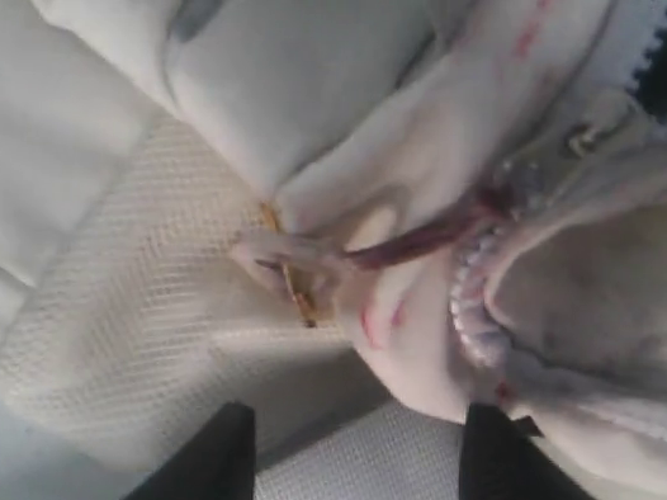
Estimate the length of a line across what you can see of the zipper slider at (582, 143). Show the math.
Real size ≈ 2.4 cm
Edges: (509, 193), (639, 106)
Size in pixels = √((639 − 509)² + (193 − 106)²) = 156 px
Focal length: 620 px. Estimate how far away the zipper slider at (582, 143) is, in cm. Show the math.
Depth = focal length × real size / size in pixels = 620 × 2.4 / 156 = 9.5 cm
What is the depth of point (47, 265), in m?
0.125
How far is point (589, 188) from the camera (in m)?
0.099
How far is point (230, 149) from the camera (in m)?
0.105
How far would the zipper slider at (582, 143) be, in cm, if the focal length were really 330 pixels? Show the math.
Depth = focal length × real size / size in pixels = 330 × 2.4 / 156 = 5.1 cm
